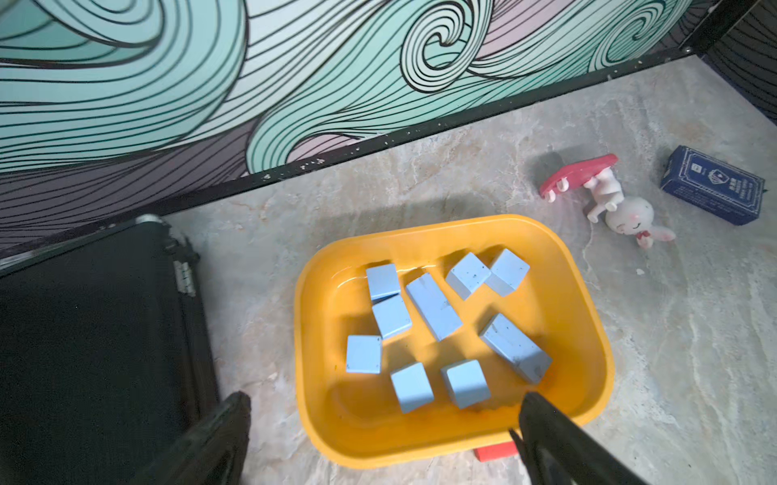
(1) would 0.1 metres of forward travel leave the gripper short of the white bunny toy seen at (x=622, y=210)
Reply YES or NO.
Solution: YES.
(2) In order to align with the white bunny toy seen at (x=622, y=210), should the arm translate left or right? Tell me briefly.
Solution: From what I can see, right.
